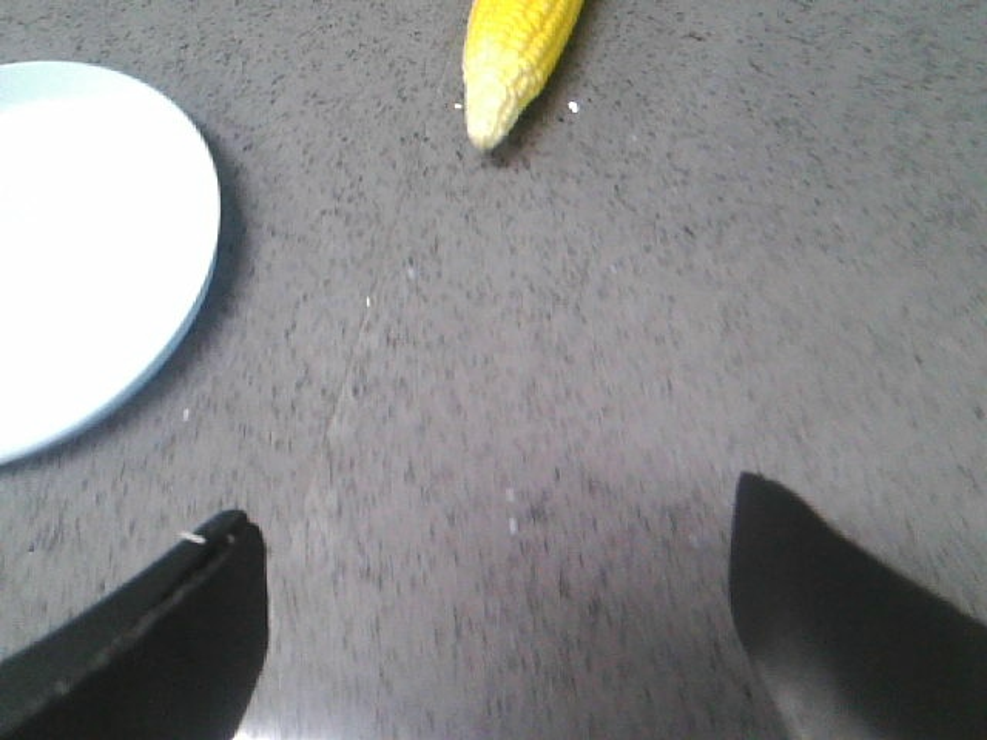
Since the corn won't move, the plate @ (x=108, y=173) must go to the right in the image to meet it.
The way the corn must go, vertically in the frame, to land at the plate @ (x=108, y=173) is down.
